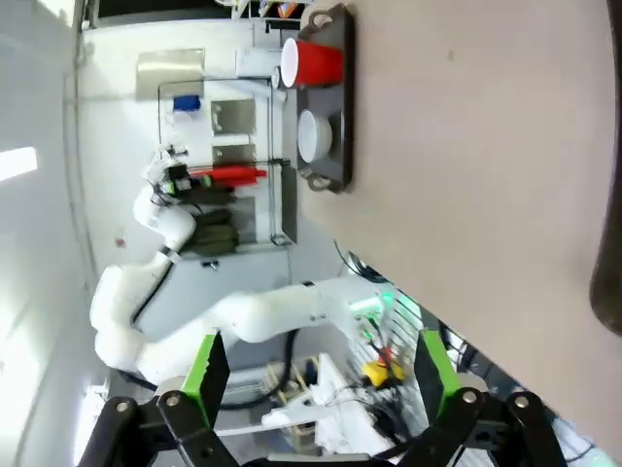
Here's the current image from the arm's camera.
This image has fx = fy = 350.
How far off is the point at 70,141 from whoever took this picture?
The point at 70,141 sits about 2.89 m away.
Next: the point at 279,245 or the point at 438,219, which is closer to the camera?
The point at 438,219 is nearer.
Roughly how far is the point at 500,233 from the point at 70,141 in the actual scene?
Around 3.84 m.
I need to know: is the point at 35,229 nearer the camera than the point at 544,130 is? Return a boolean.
False
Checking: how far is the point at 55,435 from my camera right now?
Its depth is about 1.96 m.
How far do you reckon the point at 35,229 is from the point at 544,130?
roughly 3.19 m
